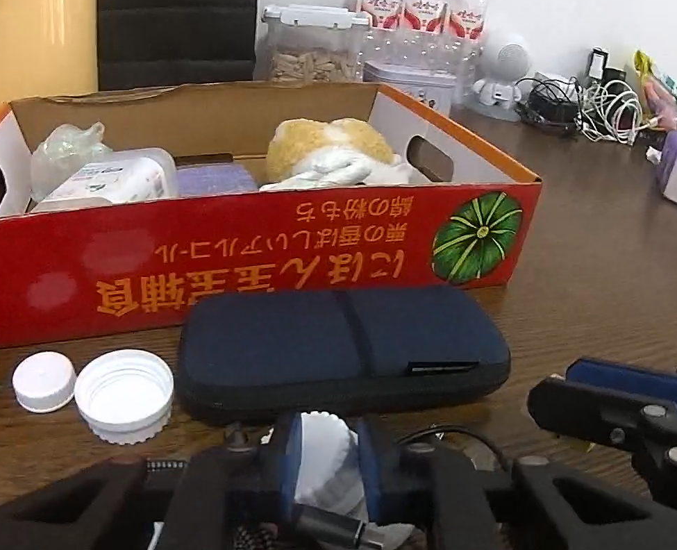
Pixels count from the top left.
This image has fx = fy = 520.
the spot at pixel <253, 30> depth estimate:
20.7 inches
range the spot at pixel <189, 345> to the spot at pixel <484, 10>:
25.2 inches
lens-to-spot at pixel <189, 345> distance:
7.9 inches
